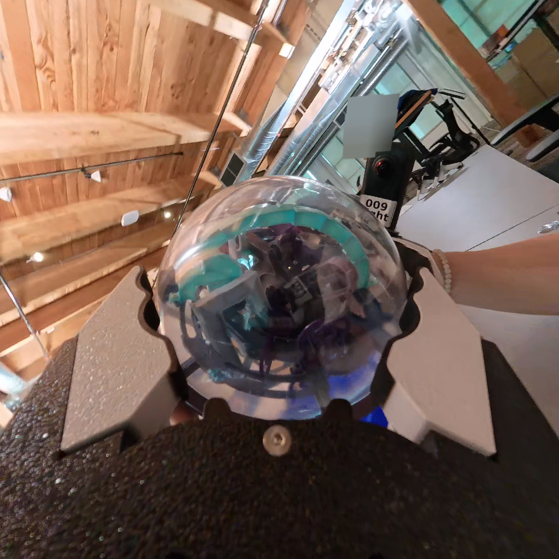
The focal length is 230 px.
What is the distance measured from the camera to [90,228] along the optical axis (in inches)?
122.23

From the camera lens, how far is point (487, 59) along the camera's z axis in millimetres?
1164

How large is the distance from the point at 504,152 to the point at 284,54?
130.09 inches

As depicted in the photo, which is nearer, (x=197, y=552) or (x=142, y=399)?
(x=197, y=552)

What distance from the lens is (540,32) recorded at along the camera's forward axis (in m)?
3.304

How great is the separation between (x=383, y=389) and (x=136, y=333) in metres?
0.082

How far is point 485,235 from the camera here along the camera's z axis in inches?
23.92

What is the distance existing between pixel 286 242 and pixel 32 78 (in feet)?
10.131

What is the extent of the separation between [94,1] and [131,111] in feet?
3.138

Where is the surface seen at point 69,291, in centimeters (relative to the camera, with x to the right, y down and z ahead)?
(-414.1, 24.4, 462.3)

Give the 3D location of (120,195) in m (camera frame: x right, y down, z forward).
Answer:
(-2.390, -1.264, 3.516)

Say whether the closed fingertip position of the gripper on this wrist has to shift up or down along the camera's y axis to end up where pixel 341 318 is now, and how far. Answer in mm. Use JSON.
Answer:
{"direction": "down", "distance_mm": 34}

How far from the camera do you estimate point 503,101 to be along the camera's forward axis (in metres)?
2.683

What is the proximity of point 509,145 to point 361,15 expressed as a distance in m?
2.978

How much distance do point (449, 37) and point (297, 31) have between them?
75.75 inches

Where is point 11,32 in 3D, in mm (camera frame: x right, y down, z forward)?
(-1850, -1707, 1620)

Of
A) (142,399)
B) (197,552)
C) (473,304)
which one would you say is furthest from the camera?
(473,304)

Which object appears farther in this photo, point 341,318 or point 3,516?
point 341,318

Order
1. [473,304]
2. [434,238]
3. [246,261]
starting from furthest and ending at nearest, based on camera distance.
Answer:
[434,238]
[473,304]
[246,261]

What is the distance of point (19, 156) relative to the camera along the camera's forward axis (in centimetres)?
187.6

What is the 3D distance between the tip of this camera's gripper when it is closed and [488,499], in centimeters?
12.8

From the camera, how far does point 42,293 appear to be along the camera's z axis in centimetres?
346.5

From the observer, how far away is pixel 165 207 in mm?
4683

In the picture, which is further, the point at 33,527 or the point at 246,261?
the point at 246,261

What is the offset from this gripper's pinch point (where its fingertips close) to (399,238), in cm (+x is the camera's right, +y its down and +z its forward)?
(11.4, -2.5, 7.0)

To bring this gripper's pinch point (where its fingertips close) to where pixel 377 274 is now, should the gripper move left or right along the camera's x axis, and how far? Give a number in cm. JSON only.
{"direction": "right", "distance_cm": 5.0}

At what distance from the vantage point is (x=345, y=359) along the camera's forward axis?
0.117m
